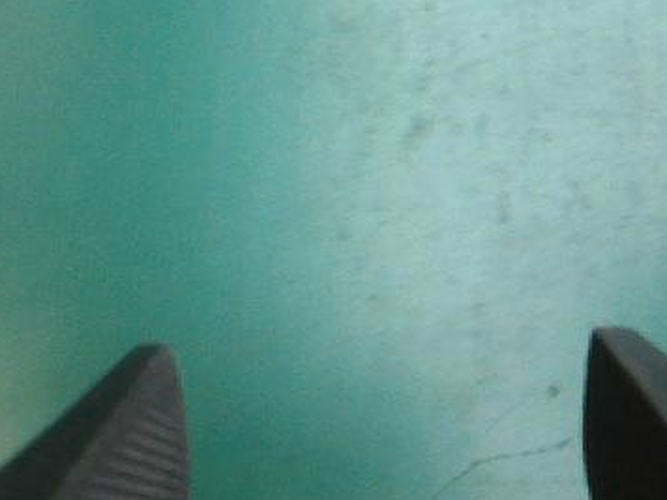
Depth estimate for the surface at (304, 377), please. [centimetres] 25.3 centimetres.
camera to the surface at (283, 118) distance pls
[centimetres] 26.3 centimetres.
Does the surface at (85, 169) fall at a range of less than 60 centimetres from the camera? Yes.
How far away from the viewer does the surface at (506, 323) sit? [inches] 10.1 inches.
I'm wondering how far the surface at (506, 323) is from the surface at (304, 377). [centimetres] 5.7 centimetres.
